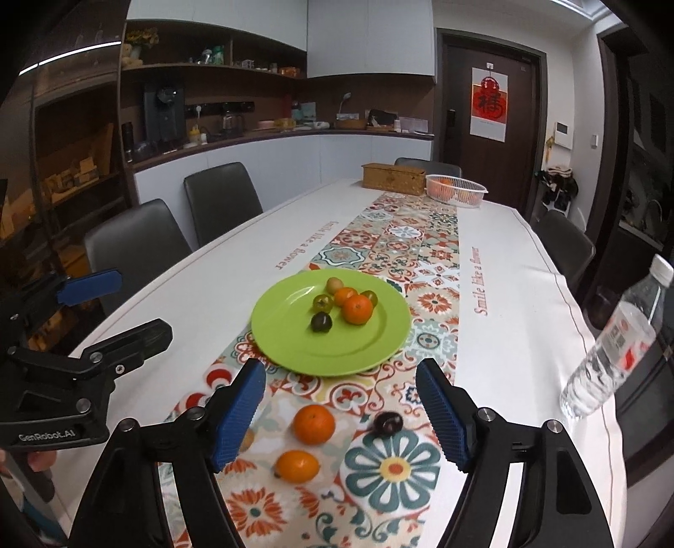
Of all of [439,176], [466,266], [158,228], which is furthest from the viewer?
[439,176]

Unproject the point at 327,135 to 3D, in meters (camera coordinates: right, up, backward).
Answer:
(-0.114, 1.250, -1.828)

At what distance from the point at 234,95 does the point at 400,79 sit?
131.5cm

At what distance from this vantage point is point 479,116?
1.65 metres

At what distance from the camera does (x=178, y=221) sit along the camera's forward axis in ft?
3.06

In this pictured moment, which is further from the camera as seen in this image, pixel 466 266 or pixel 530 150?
pixel 530 150

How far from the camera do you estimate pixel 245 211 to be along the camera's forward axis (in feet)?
3.78

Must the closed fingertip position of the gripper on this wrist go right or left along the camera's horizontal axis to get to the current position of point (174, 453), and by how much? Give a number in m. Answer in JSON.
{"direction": "left", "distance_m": 0.052}

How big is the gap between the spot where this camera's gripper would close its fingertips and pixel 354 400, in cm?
15.7

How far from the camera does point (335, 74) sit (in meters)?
1.50

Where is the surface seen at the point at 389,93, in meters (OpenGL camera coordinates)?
(0.397, 1.638, -1.681)

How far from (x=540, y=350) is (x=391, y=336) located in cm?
24.4

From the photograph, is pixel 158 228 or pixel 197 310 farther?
pixel 158 228

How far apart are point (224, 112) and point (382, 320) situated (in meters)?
1.81

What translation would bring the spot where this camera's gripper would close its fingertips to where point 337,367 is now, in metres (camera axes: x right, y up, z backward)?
(-0.006, -0.049, -0.150)

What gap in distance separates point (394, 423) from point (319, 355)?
0.12 meters

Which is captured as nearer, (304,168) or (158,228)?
(158,228)

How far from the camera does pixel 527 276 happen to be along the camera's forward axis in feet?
1.57

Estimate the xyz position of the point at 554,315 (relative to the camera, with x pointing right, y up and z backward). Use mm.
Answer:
(402, -48, -367)

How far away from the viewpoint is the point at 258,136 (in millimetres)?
1247

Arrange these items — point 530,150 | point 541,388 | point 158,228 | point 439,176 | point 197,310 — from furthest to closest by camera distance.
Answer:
point 530,150
point 439,176
point 158,228
point 197,310
point 541,388

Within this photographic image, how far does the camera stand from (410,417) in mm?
244

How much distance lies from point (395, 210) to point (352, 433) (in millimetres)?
702

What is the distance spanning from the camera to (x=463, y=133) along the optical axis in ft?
5.89

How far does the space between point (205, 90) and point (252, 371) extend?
6.151 feet

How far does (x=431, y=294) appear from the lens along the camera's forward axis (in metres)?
0.42

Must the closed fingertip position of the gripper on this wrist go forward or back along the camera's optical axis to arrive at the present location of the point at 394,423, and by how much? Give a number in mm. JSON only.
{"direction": "forward", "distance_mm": 90}
